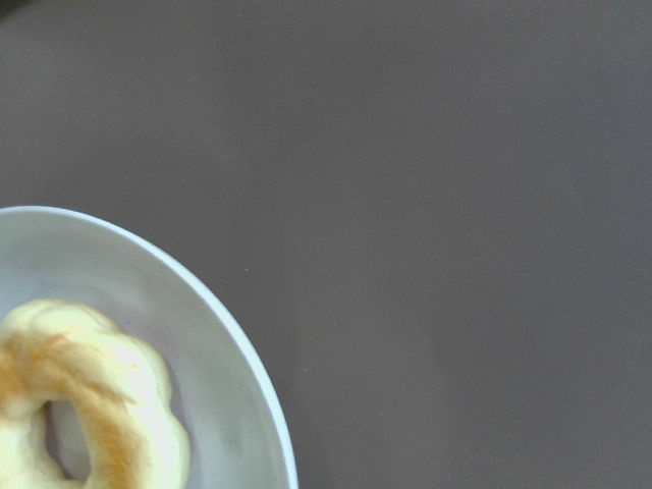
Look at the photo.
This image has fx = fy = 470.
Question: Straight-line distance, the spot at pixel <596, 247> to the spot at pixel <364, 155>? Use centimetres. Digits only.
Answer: 11.6

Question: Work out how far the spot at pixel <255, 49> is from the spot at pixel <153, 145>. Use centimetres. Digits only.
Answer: 8.5

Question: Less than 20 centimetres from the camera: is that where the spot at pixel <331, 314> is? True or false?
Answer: false

